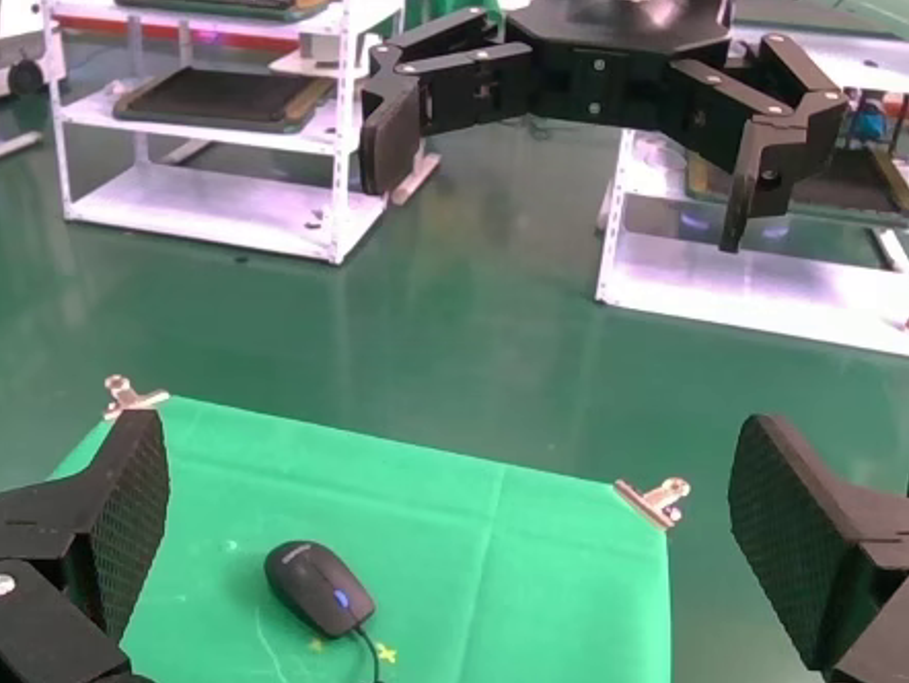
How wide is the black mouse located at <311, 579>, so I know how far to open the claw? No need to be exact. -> 5 cm or so.
